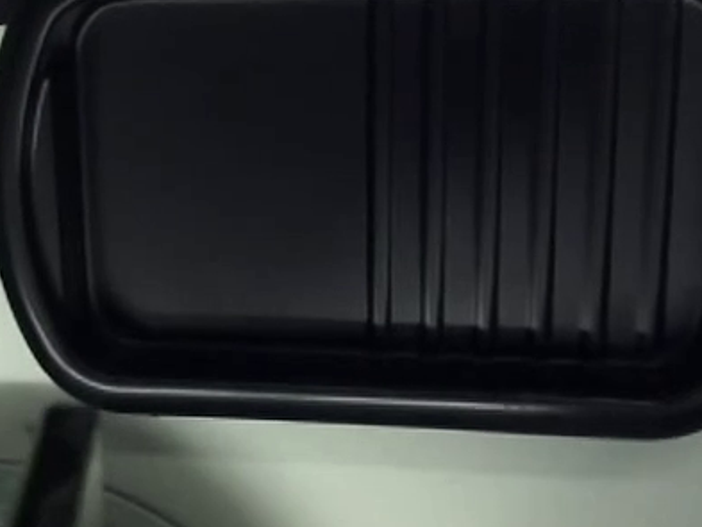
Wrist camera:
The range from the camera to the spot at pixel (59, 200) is 0.446 m.
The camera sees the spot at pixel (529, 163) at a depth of 0.436 m.
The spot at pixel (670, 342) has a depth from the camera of 0.442 m.
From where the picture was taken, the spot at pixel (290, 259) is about 0.454 m away.
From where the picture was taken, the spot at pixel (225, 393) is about 0.443 m away.
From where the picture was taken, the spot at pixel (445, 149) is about 0.438 m away.
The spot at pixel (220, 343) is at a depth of 0.464 m.
